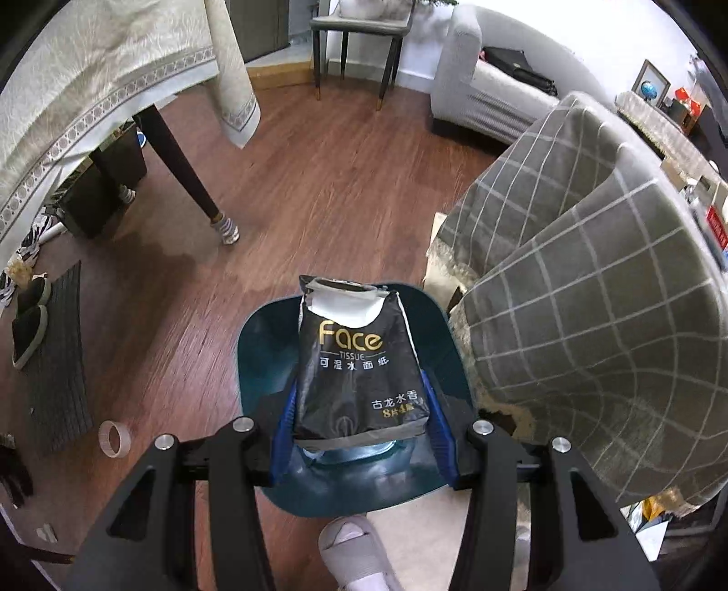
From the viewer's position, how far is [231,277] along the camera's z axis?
0.61 metres

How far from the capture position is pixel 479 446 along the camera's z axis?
0.217 ft

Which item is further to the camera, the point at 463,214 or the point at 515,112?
the point at 515,112

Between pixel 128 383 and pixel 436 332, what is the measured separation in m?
0.66

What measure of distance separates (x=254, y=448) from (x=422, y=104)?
1.56 meters

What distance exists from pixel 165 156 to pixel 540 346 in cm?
60.3

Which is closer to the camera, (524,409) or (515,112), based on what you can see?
(524,409)

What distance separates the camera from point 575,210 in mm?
132

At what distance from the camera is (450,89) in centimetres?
76.8

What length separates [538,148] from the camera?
0.20 meters

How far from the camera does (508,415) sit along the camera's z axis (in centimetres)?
31.0

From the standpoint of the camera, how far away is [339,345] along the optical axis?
114mm

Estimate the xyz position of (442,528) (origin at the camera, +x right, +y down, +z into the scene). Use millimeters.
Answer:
(160, 450, 400)

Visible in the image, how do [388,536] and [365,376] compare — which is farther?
[388,536]

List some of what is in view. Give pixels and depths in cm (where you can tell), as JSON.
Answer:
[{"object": "open teal trash bin", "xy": [260, 337], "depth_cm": 30.2}, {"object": "checked table", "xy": [592, 282], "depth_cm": 12.9}, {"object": "tape roll", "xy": [115, 438]}]

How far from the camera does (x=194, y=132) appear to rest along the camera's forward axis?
902 mm

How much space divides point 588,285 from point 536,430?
0.770ft

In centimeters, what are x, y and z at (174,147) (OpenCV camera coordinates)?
(-34.2, -28.1, 36.6)
